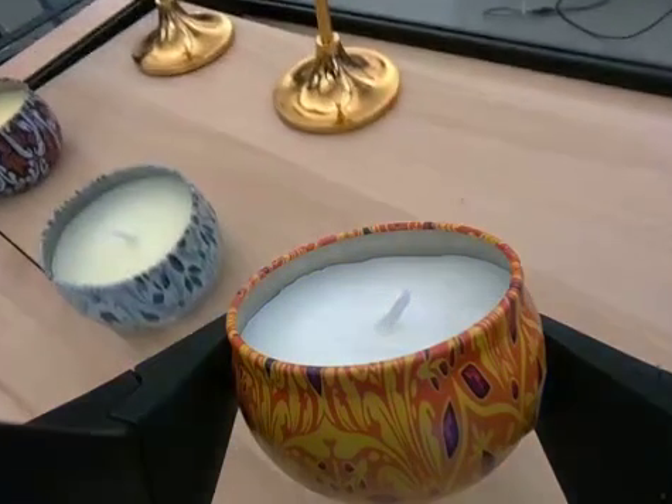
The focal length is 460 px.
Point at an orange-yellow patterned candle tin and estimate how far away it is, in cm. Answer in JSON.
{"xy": [386, 327], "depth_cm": 8.9}
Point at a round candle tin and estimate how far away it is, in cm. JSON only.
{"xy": [145, 300], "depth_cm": 15.5}
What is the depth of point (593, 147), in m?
0.386
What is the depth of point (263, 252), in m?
0.193
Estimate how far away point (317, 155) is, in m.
0.225
